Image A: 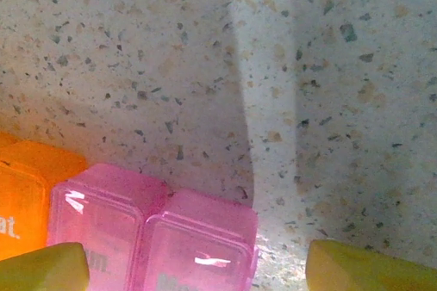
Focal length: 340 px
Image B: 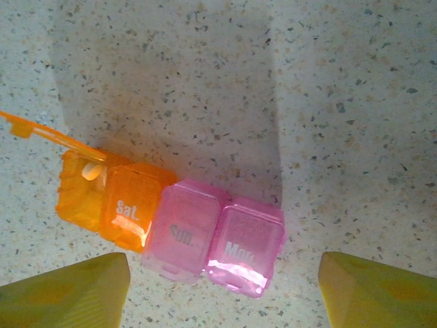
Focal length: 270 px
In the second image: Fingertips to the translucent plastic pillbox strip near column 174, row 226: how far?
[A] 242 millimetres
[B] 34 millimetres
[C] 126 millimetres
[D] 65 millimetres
B
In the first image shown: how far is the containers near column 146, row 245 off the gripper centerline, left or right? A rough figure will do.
Left: 13 millimetres.
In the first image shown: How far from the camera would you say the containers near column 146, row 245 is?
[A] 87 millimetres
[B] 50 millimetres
A
